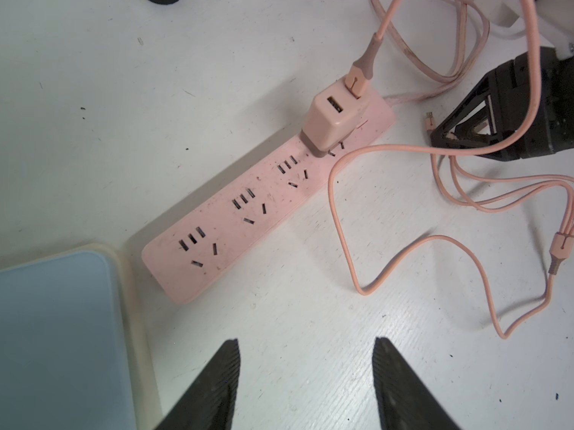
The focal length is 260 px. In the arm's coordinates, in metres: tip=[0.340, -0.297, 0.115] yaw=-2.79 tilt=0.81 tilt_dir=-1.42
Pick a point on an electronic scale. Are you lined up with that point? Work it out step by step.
Electronic scale: at (27, 337)
Spot straight below the gripper: (279, 325)
Offset right in the picture ≈ -0.134 m
Offset up in the picture ≈ 0.000 m
Picture right, in the arm's axes = (cos(yaw), sin(yaw)) = (cos(-2.79), sin(-2.79)) = (-0.939, -0.344)
Picture up, in the arm's axes = (-sin(yaw), cos(yaw)) = (0.344, -0.939)
Move = offset right × picture right + offset up × picture up = -0.134 × (-0.939, -0.344) + 0.000 × (0.344, -0.939) = (0.126, 0.046) m
New position = tip + move = (0.340, -0.297) + (0.126, 0.046) = (0.466, -0.251) m
Length of the move = √(0.126² + 0.046²) = 0.134 m
Lined up (within 0.02 m)? 0.134 ≥ 0.02, so no
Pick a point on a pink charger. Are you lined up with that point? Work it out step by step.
Pink charger: at (332, 121)
Spot straight below the gripper: (279, 325)
Offset right in the picture ≈ 0.023 m
Offset up in the picture ≈ 0.120 m
Picture right, in the arm's axes = (cos(yaw), sin(yaw)) = (cos(-2.79), sin(-2.79)) = (-0.939, -0.344)
Picture up, in the arm's axes = (-sin(yaw), cos(yaw)) = (0.344, -0.939)
Move = offset right × picture right + offset up × picture up = 0.023 × (-0.939, -0.344) + 0.120 × (0.344, -0.939) = (0.020, -0.121) m
New position = tip + move = (0.340, -0.297) + (0.020, -0.121) = (0.360, -0.418) m
Length of the move = √(0.020² + (-0.121)²) = 0.123 m
Lined up (within 0.02 m)? 0.123 ≥ 0.02, so no
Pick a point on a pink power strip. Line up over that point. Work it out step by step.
Pink power strip: at (263, 204)
Spot straight below the gripper: (279, 325)
Offset right in the picture ≈ -0.018 m
Offset up in the picture ≈ 0.079 m
Picture right, in the arm's axes = (cos(yaw), sin(yaw)) = (cos(-2.79), sin(-2.79)) = (-0.939, -0.344)
Picture up, in the arm's axes = (-sin(yaw), cos(yaw)) = (0.344, -0.939)
Move = offset right × picture right + offset up × picture up = -0.018 × (-0.939, -0.344) + 0.079 × (0.344, -0.939) = (0.044, -0.068) m
New position = tip + move = (0.340, -0.297) + (0.044, -0.068) = (0.384, -0.365) m
Length of the move = √(0.044² + (-0.068)²) = 0.081 m
Lined up already (within 0.02 m)? 0.081 ≥ 0.02, so no
